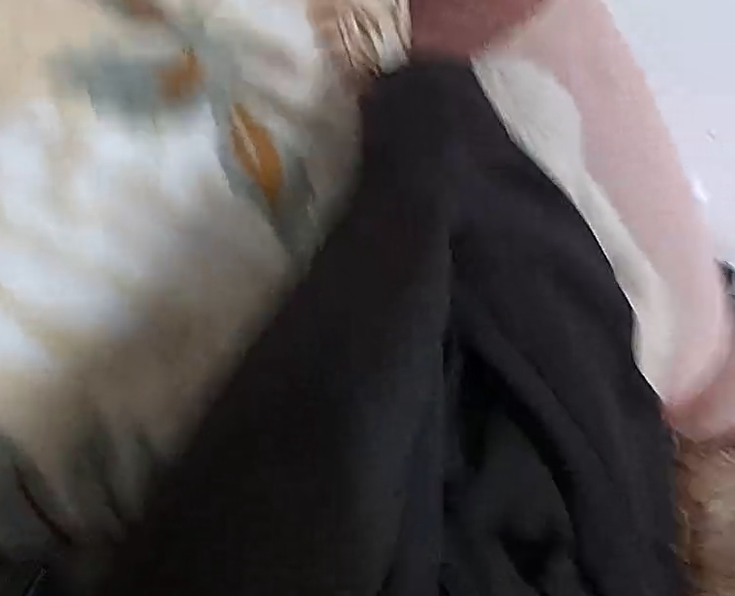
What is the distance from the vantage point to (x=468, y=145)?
9.60 inches

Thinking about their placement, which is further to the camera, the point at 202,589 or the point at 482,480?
the point at 482,480

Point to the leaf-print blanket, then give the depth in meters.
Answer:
(9,233), 0.116 meters

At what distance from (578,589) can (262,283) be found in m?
0.207

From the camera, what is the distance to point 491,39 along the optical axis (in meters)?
0.527

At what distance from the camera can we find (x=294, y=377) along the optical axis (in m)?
0.126

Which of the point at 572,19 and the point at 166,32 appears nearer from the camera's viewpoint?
the point at 166,32

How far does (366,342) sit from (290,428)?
0.097ft

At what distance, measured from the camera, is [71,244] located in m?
0.131

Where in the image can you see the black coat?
(437, 371)

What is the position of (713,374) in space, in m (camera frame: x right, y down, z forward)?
(0.586, 0.094, 0.875)

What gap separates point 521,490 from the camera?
0.690ft

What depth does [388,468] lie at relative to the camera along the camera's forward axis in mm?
112

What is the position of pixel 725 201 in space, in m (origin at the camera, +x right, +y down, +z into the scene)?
(0.656, -0.203, 0.936)

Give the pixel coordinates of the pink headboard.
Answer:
(629, 88)

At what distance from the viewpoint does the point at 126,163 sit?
15.7 centimetres

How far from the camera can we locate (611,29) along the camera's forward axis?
0.570 meters

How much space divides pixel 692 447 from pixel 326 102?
94.2cm

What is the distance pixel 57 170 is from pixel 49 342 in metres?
0.047

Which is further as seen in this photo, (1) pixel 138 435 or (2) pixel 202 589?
(1) pixel 138 435
